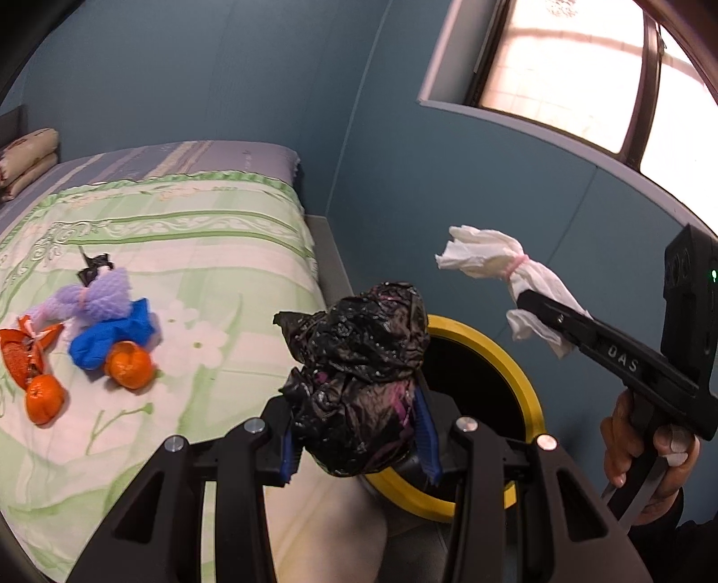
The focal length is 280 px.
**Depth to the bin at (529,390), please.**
It's about 318 millimeters away.

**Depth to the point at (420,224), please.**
It's about 748 millimeters away.

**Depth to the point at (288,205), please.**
It's about 625 millimeters away.

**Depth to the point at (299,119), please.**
It's about 1299 millimeters away.

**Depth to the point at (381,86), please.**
It's about 997 millimeters away.

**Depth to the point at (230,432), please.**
It's about 70 millimeters away.

